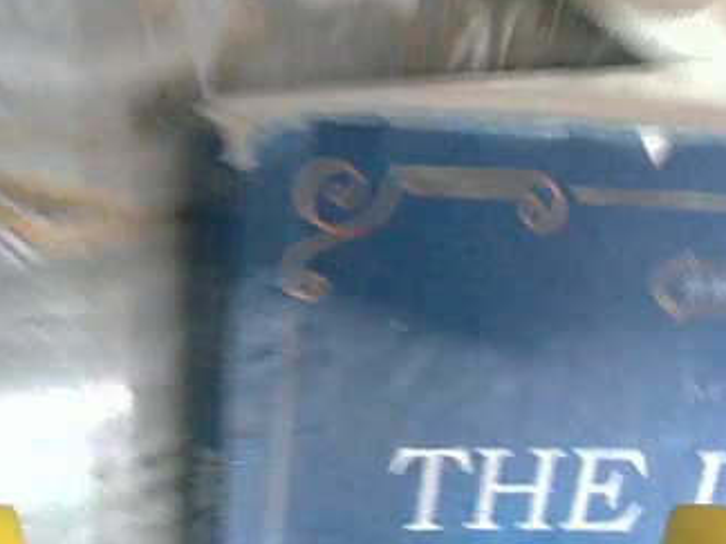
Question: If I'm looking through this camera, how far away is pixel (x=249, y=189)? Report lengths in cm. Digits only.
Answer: 10.1

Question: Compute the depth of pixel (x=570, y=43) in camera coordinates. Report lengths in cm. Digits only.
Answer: 14.8

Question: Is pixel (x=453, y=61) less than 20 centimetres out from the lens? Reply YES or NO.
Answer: YES.

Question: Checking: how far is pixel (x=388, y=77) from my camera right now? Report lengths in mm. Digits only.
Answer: 122

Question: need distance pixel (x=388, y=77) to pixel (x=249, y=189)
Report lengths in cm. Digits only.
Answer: 3.2

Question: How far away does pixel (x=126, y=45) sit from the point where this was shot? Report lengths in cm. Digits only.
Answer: 9.4

